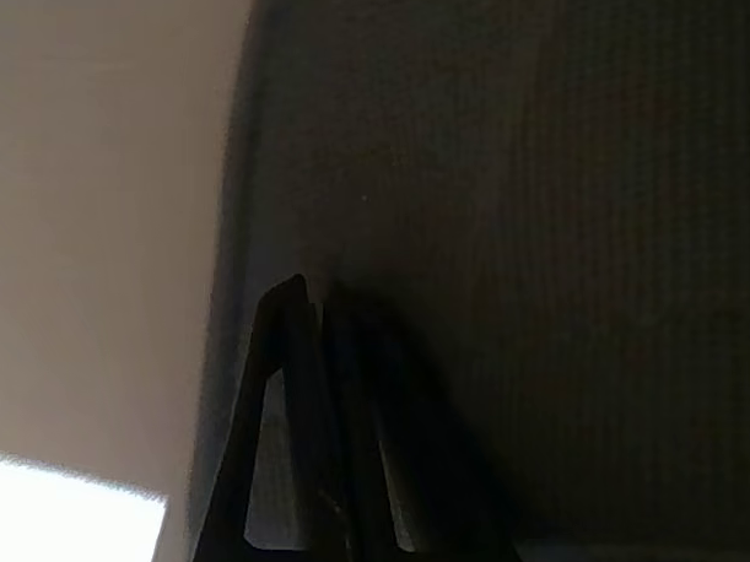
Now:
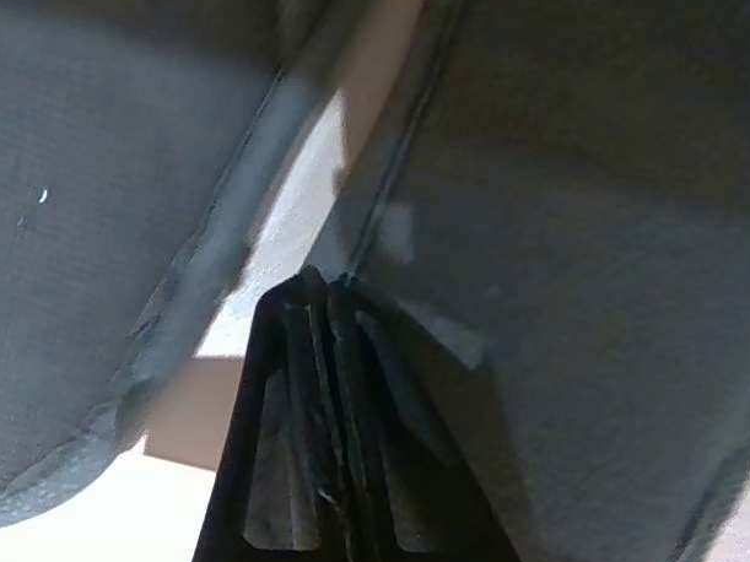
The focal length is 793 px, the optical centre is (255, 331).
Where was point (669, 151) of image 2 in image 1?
out of view
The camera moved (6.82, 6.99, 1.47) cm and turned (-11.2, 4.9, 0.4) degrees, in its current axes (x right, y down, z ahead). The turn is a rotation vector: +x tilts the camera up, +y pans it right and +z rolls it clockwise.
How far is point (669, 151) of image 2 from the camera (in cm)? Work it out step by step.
Match in image 1: out of view, so can't triangulate
Depth: about 13.7 cm
